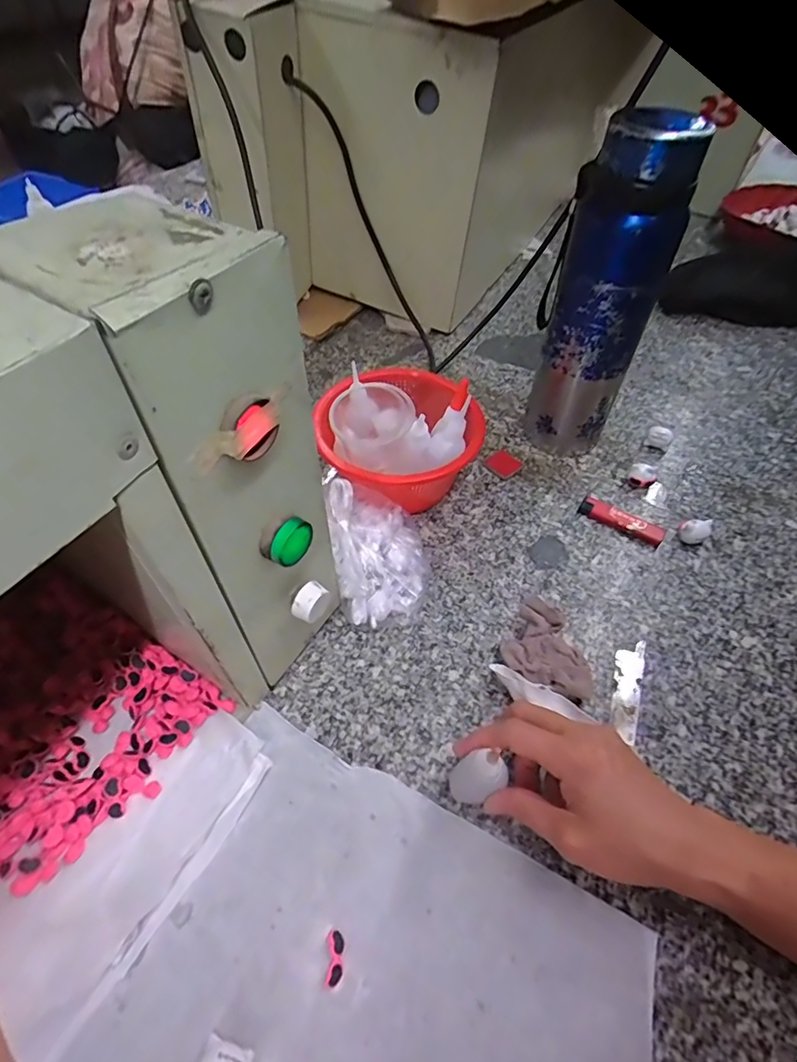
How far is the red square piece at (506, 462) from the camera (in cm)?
52.7
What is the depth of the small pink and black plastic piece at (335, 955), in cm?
28.3
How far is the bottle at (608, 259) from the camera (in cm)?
44.6
